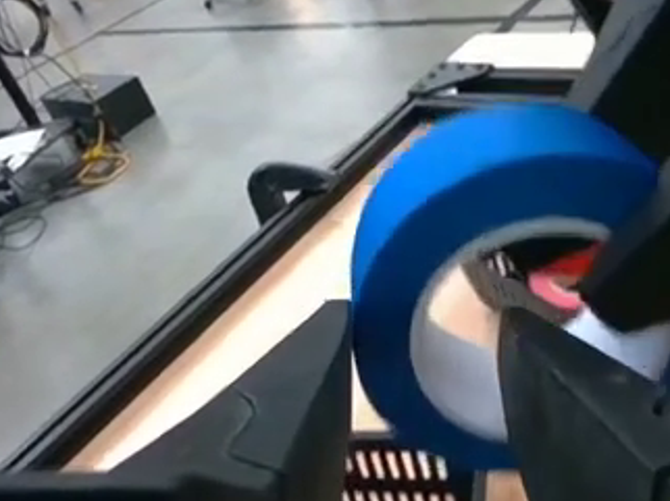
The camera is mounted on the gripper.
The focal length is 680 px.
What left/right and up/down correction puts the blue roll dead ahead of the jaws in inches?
0.4 right and 1.2 up
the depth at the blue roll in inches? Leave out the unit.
3.7
